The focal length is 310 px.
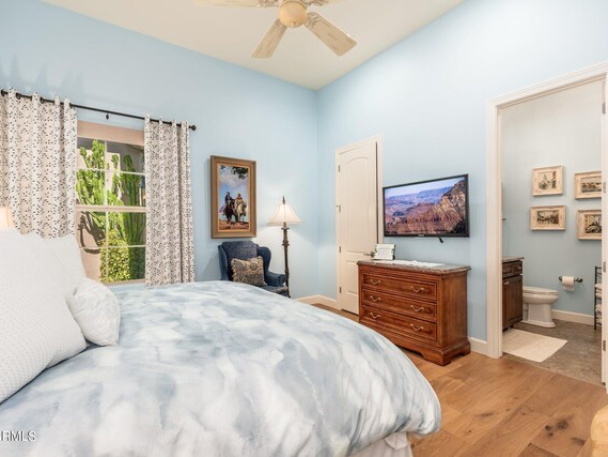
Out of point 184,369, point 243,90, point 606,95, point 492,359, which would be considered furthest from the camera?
point 243,90

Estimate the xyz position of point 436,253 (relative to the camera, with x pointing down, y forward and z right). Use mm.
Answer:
(266, 3348, 1428)

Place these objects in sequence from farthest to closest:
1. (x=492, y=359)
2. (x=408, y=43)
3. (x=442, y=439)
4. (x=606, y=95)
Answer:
(x=408, y=43) > (x=492, y=359) > (x=606, y=95) > (x=442, y=439)

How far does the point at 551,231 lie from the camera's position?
4.12m

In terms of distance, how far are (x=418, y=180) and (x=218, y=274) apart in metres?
2.72

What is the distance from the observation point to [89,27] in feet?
10.6

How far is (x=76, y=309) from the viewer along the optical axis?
1156 mm

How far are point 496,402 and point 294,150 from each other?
3.87 m

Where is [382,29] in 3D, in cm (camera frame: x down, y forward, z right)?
(-221, 344, 86)

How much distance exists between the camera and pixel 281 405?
94 centimetres

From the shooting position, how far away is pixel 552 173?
407 cm

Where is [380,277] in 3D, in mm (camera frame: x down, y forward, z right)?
(524, 3297, 817)

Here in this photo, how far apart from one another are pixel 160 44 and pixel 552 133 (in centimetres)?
507

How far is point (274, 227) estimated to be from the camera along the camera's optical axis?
14.8ft

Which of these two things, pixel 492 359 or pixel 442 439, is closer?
pixel 442 439

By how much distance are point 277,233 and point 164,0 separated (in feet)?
9.62

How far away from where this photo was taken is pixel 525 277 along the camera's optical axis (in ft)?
14.2

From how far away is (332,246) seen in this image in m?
4.77

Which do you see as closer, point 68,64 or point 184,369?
point 184,369

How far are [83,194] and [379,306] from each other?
3381mm

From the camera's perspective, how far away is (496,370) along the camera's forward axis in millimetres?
2629

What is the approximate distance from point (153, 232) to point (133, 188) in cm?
57

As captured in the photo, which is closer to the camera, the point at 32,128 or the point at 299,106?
the point at 32,128
